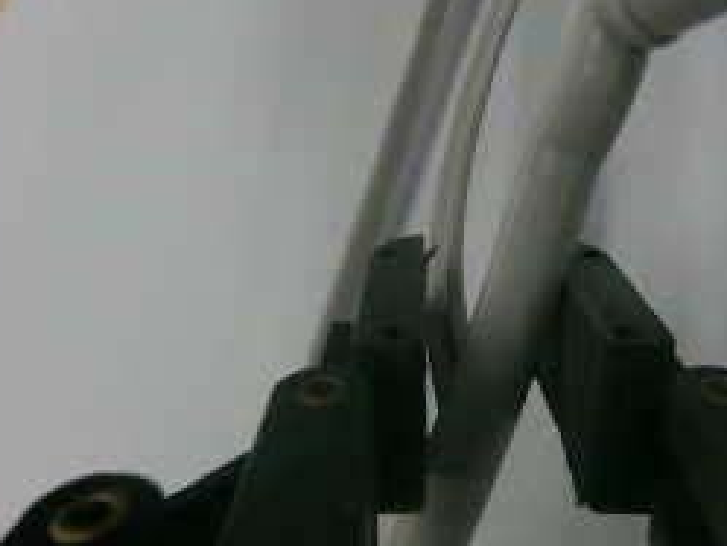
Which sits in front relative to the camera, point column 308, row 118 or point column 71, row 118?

Point column 308, row 118.

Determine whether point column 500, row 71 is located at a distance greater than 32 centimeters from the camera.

No.

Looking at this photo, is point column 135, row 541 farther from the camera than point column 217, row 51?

No.

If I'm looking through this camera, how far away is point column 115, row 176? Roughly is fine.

27 centimeters.

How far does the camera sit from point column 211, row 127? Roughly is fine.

24 centimeters.

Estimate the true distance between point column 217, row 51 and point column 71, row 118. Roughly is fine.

9 centimeters.

